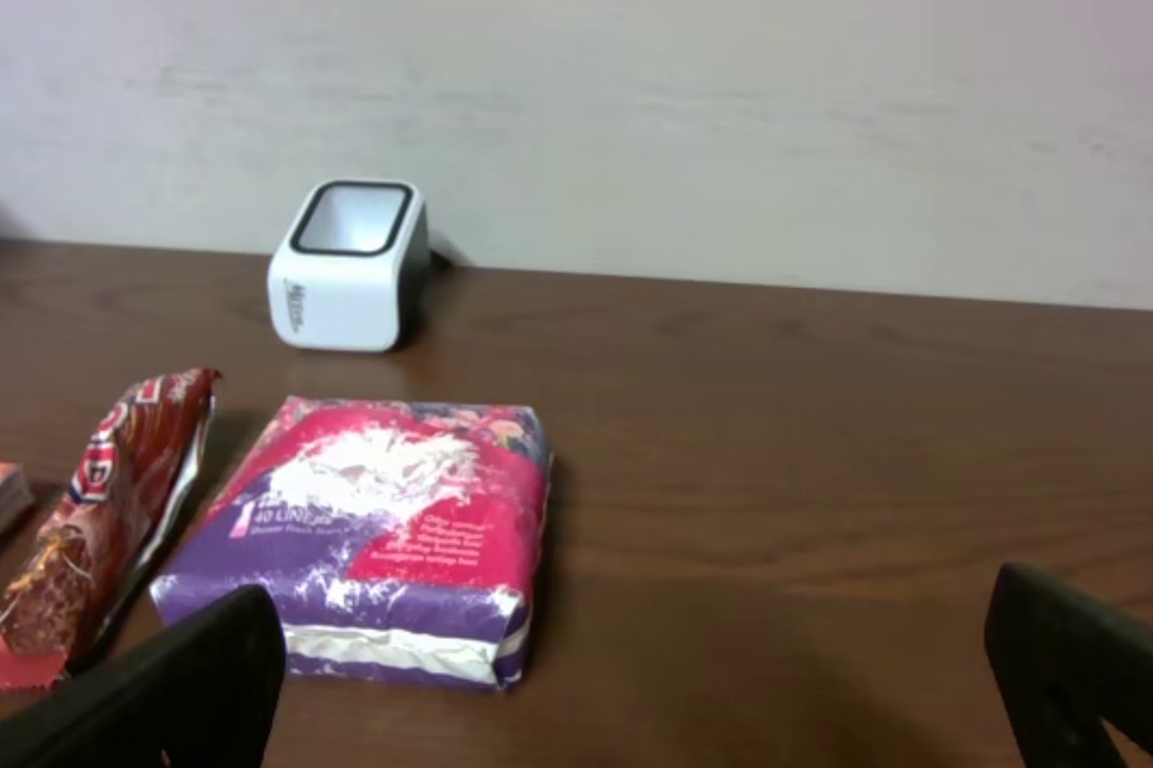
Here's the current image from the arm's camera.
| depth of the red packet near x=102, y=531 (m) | 0.278 |
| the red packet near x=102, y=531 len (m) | 0.142 |
